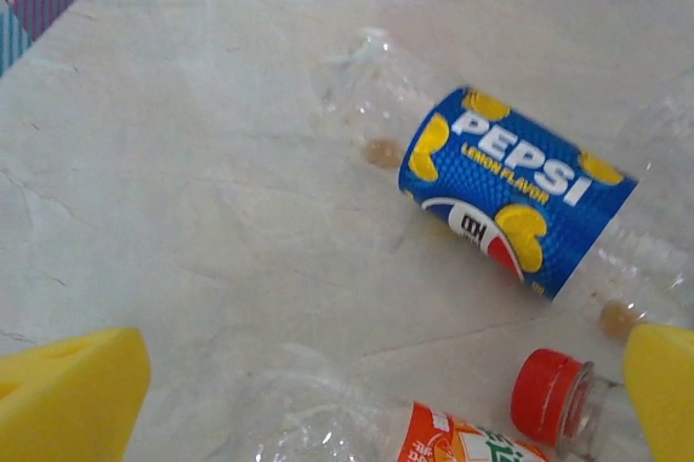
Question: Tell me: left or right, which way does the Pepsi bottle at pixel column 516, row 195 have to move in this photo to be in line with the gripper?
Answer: Left

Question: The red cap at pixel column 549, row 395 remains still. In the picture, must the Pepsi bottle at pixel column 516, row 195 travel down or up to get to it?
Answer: Down

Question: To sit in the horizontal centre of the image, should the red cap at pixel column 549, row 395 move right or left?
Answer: Left

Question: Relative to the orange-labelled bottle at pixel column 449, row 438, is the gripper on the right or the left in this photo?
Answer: Left

